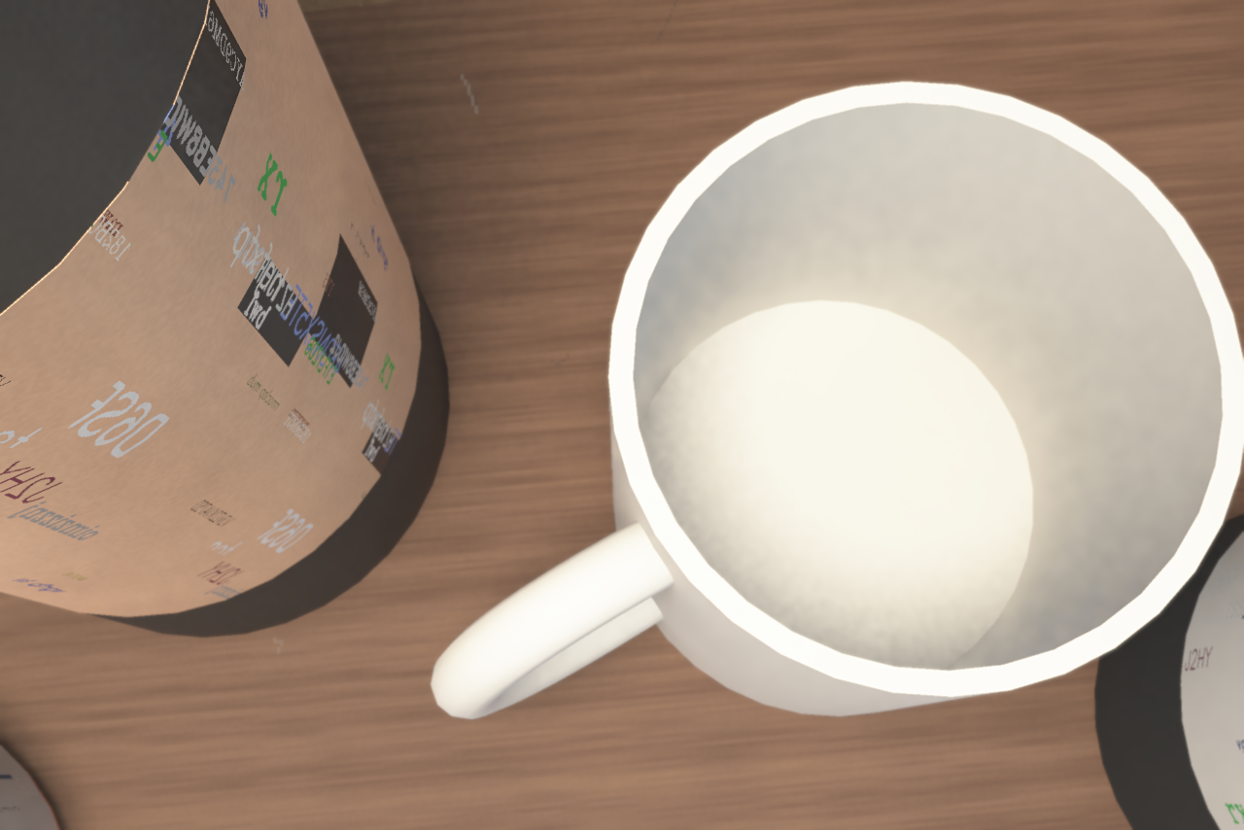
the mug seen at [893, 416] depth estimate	25.8 centimetres
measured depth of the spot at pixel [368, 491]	21.8 centimetres
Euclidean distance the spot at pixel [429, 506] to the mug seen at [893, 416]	8.9 centimetres
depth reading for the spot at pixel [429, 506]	25.8 centimetres
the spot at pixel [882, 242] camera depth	23.2 centimetres
